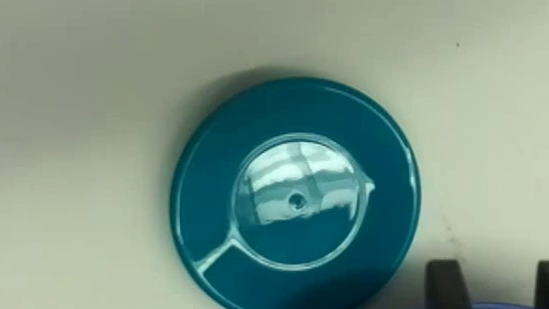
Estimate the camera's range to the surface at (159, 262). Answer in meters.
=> 0.29m from the camera.
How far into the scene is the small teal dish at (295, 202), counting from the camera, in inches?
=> That's 11in.
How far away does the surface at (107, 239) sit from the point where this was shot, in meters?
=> Roughly 0.28m.
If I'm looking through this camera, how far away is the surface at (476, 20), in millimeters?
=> About 297mm from the camera.
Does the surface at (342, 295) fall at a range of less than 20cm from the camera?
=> no
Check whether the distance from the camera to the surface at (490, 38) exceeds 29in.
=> no
